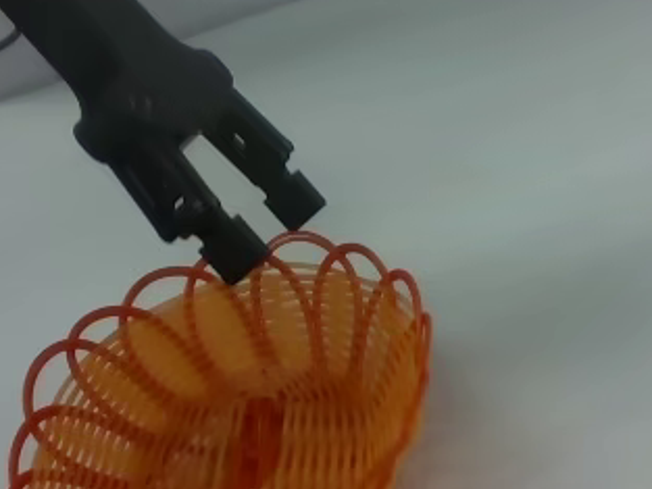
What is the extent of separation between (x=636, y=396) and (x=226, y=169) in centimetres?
30.4

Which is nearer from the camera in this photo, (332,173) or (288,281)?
(288,281)

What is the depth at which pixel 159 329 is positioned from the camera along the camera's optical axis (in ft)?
1.585

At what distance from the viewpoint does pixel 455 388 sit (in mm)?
472

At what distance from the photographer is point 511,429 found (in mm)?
444

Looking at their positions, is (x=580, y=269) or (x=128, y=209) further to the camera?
(x=128, y=209)

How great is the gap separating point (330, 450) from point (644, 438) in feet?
0.350

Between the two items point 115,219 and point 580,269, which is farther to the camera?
point 115,219

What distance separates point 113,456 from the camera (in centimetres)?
45.2

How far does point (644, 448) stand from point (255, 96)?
411 millimetres

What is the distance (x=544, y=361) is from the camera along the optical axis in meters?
0.474

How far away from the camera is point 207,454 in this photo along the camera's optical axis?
0.457 m

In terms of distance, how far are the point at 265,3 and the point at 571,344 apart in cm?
49.7

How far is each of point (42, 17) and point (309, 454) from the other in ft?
0.572

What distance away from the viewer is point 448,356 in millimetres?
489

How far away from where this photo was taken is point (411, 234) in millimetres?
579

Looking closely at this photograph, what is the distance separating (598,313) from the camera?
0.493m

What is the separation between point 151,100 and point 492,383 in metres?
0.164

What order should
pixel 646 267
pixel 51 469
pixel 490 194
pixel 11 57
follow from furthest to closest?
pixel 11 57 > pixel 490 194 > pixel 646 267 > pixel 51 469

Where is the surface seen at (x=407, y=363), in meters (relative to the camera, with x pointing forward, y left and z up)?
(0.427, -0.028, -0.040)

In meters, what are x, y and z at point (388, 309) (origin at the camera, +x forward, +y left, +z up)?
(0.457, -0.023, -0.023)

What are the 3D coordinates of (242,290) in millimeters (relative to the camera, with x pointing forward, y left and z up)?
(484, 32, -18)

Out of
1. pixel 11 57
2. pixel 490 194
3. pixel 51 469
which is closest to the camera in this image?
pixel 51 469
